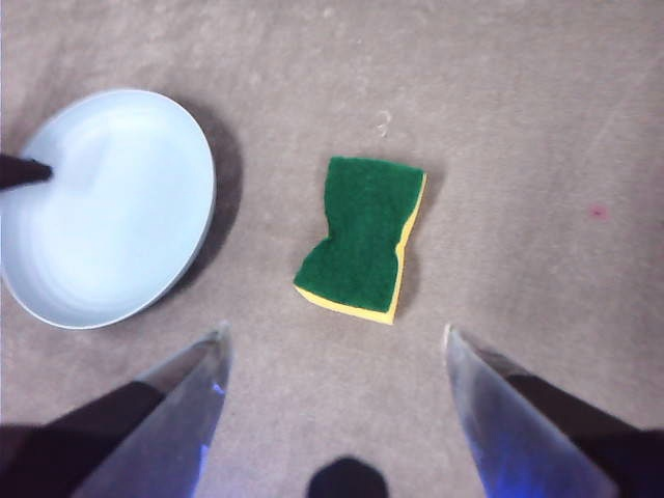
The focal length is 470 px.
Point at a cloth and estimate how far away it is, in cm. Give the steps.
Location: (364, 238)
Edge pixels: (340, 311), (378, 159)
Apparent size = √((378 - 340)² + (311 - 159)²) = 157 px
True size ≈ 10.4 cm
Distance = focal length · true size / apparent size = 470 · 10.4 / 157 = 31.1 cm
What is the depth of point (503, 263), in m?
0.302
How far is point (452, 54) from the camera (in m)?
0.360
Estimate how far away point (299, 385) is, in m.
0.317
